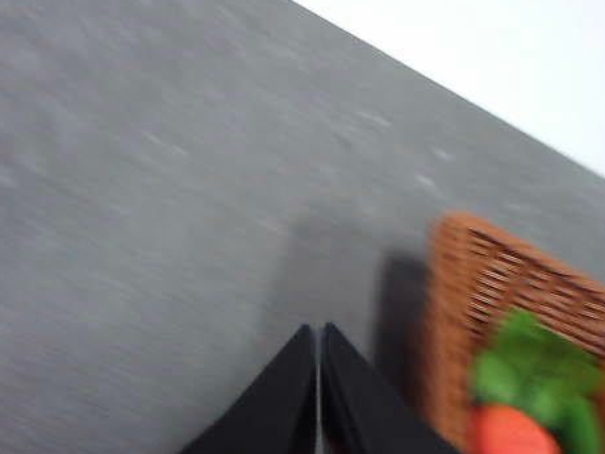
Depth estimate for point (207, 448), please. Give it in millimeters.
Close to 82 mm.
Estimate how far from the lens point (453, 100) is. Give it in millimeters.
About 716 mm.
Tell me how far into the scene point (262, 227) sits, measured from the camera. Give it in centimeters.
Roughly 35.8 cm from the viewpoint.
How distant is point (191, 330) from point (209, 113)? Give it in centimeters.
Roughly 19.7 cm.
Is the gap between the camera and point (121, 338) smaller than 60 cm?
yep
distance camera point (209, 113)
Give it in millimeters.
Looks like 427 mm.
